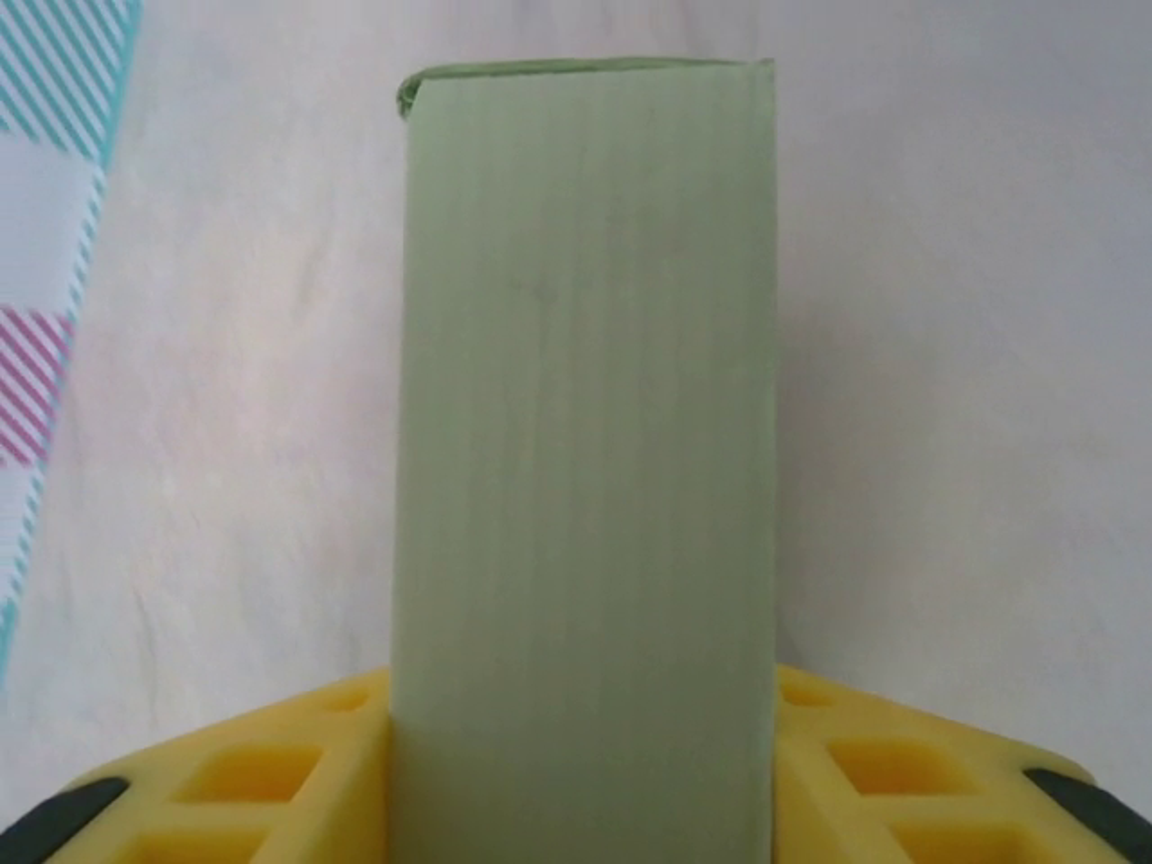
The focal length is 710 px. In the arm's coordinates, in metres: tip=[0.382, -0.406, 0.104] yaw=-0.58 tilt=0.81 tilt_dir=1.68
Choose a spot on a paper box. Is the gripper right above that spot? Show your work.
Paper box: at (585, 450)
Going straight down, the gripper lands at: (571, 701)
Gap right in the image ≈ 0.014 m
Gap up in the image ≈ 0.031 m
Image right, in the arm's axes = (cos(yaw), sin(yaw)) = (cos(-0.58), sin(-0.58)) = (0.836, -0.548)
Image up, in the arm's axes = (-sin(yaw), cos(yaw)) = (0.548, 0.836)
Move = gap right · image right + gap up · image up = 0.014 · (0.836, -0.548) + 0.031 · (0.548, 0.836) = (0.029, 0.018) m
New position = tip + move = (0.382, -0.406) + (0.029, 0.018) = (0.411, -0.388) m
Distance to move = √(0.029² + 0.018²) = 0.034 m
Lined up (within 0.02 m)? 0.034 ≥ 0.02, so no
